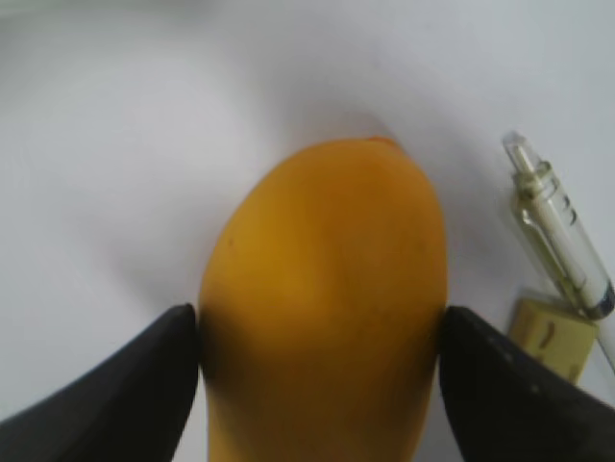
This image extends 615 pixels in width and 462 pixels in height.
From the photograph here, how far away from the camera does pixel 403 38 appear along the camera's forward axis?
139 mm

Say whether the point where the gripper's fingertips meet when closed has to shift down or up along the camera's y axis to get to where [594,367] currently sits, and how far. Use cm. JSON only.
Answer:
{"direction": "down", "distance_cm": 1.9}

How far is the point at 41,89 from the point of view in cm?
14.0

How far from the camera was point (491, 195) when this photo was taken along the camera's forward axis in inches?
5.84

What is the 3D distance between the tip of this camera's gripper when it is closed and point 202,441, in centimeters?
7.3

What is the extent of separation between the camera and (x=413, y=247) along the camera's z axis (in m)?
0.10

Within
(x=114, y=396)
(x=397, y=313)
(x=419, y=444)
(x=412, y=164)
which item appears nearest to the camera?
(x=114, y=396)

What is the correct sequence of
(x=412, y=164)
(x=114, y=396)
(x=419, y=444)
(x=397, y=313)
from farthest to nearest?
1. (x=419, y=444)
2. (x=412, y=164)
3. (x=397, y=313)
4. (x=114, y=396)

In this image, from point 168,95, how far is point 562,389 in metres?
0.12

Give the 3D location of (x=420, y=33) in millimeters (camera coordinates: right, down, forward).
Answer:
(33, -53, 139)

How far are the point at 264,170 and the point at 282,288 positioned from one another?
0.189ft

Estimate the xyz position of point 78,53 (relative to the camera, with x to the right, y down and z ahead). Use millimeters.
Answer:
(-67, -47, 139)

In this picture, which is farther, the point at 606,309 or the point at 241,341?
the point at 606,309

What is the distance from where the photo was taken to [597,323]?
14.8cm

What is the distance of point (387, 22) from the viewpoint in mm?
138

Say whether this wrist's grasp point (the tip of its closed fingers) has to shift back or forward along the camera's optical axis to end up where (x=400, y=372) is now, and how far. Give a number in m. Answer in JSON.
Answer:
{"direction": "back", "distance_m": 0.020}

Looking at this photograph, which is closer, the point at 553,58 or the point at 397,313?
the point at 397,313

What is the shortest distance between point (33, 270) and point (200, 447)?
8.1cm

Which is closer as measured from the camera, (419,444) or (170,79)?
(170,79)

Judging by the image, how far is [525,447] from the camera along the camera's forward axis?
0.08 m

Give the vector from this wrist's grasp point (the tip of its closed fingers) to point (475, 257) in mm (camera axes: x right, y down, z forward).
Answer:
(51, -18, 32)

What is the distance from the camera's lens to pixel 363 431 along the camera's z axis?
0.328ft

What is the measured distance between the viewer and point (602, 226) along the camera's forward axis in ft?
0.49

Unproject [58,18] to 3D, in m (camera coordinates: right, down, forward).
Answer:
(-0.071, -0.056, 0.137)

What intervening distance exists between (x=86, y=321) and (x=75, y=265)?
0.063ft

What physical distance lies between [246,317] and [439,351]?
51 millimetres

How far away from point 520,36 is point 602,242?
7.0cm
